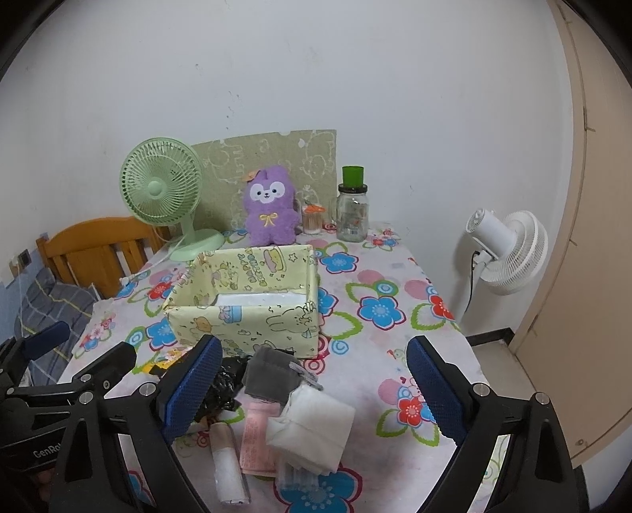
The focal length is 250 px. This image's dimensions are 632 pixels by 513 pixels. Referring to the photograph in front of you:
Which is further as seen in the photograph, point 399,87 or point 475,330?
point 475,330

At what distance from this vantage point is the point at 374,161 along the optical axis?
25.76 inches

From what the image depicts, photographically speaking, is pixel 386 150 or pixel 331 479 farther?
pixel 386 150

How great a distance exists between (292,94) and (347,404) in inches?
27.35

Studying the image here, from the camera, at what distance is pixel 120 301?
1.380 ft

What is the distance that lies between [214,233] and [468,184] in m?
0.817

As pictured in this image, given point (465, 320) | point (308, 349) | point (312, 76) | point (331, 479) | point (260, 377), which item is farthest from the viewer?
point (465, 320)

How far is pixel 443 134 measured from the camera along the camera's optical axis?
0.607 metres

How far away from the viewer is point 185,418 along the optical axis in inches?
2.58

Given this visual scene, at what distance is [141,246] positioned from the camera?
0.729 m

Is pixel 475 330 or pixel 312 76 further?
pixel 475 330

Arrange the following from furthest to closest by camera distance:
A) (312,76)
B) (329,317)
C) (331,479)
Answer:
1. (312,76)
2. (329,317)
3. (331,479)

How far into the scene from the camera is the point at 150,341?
0.327 m

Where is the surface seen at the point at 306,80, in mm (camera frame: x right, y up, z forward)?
(-26, 478, 540)

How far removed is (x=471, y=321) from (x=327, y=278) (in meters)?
0.962

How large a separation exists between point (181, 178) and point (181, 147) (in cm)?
7.0

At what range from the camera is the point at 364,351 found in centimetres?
31.5

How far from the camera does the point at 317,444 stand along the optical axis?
172 millimetres

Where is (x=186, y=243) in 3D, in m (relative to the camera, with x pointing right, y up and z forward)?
(-0.354, 0.040, 0.607)

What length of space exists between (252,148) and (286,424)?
0.654 metres

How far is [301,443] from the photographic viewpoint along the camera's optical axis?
0.550 ft

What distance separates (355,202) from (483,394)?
54.3 centimetres

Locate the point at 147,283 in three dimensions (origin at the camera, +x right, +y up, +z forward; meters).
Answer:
(-0.405, -0.059, 0.487)
